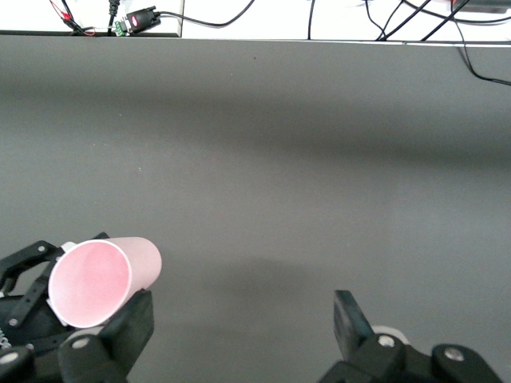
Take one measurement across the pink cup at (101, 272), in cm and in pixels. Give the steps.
True size: about 10.2 cm
Edge pixels: (54, 311), (144, 239)
Apparent size = sqrt((144 - 54)^2 + (311 - 239)^2) = 115 px
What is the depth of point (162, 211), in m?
0.558
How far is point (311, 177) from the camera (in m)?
0.525
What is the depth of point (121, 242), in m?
0.290
